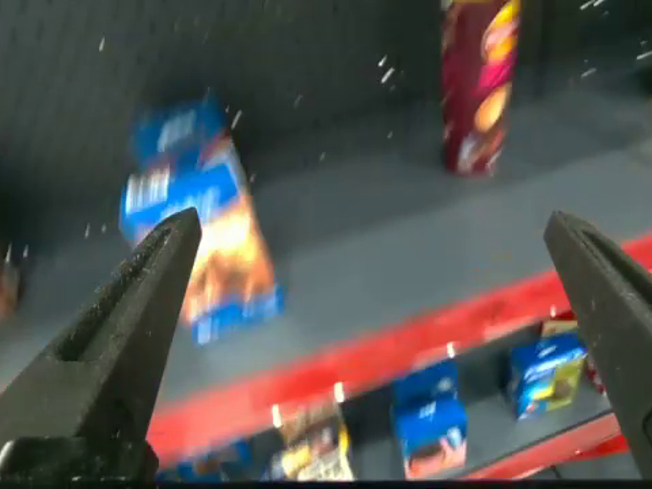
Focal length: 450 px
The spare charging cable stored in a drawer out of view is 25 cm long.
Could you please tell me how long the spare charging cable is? The spare charging cable is 25 cm long.
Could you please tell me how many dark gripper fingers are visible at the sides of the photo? There are two gripper fingers visible.
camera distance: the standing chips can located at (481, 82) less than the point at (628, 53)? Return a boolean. true
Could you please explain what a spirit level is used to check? A spirit level is used to check whether a surface is perfectly horizontal or vertical.
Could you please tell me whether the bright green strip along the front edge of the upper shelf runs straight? The strip does run straight, but it is red rather than green.
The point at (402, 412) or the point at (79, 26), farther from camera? the point at (402, 412)
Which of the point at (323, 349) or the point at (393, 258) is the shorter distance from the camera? the point at (323, 349)
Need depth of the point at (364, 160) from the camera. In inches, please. 21.8in
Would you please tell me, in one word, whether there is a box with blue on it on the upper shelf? Yes
